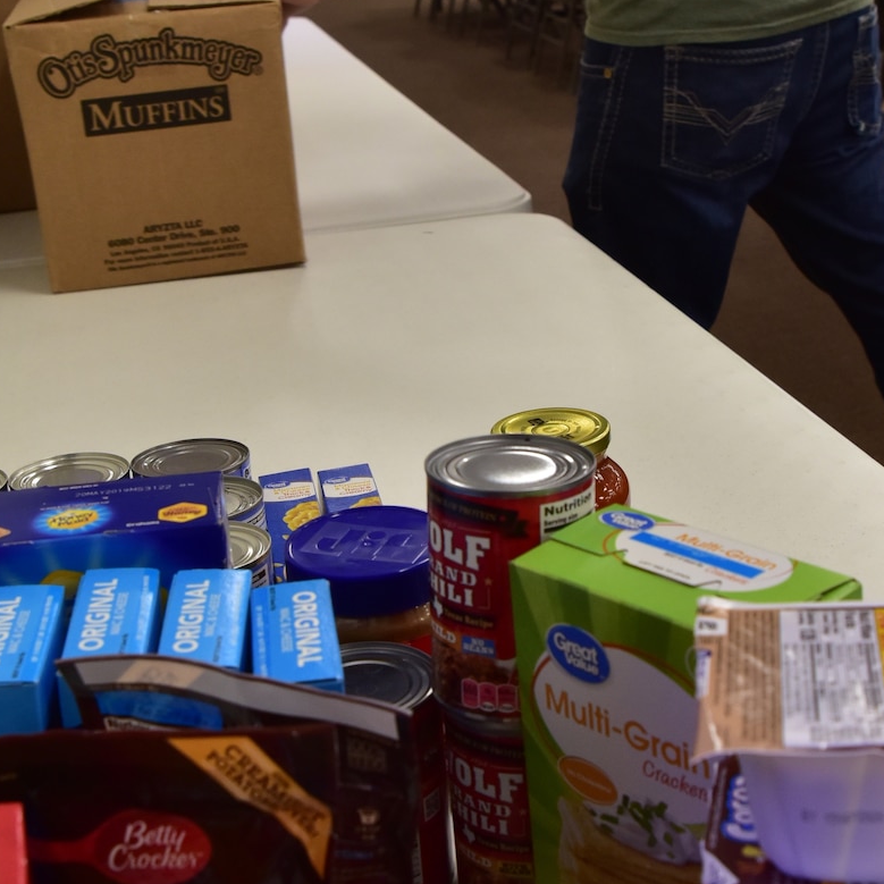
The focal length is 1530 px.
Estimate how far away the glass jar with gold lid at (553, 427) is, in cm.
87.3
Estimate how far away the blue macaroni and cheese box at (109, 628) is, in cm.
64.2
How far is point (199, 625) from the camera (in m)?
0.644
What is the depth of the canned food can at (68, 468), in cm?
104.6
